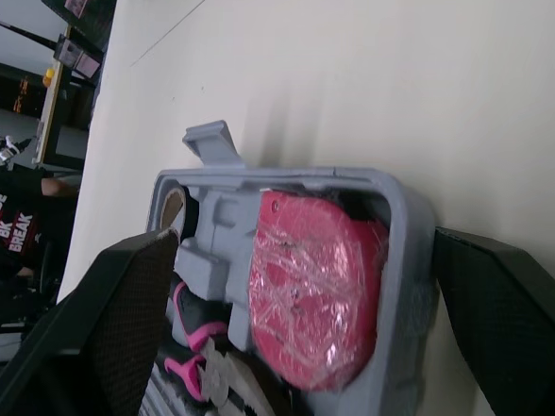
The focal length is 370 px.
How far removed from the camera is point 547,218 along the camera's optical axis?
0.085 m

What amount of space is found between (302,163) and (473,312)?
0.096 m

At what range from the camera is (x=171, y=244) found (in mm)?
100

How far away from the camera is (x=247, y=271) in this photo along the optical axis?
0.519 feet

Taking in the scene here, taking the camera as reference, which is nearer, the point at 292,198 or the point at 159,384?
the point at 292,198

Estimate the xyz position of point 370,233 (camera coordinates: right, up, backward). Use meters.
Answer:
(0.024, -0.007, -0.095)

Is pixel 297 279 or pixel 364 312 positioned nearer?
pixel 364 312

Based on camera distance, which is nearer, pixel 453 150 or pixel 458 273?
pixel 458 273

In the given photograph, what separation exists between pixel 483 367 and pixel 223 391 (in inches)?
4.06

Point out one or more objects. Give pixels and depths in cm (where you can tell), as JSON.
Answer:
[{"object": "black shirt", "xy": [2, 230]}, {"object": "pink tape measure", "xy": [312, 278], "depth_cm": 10.6}]

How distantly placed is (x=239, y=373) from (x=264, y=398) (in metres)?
0.017

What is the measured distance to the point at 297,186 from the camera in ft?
0.399

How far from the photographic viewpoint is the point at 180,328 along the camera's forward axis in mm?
196

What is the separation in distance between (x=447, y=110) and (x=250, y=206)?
88 millimetres

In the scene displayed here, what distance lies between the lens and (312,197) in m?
0.111

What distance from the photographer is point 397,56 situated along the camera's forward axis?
12.4 cm

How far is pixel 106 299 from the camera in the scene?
61 mm

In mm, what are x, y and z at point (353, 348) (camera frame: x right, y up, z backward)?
(19, -34, -91)
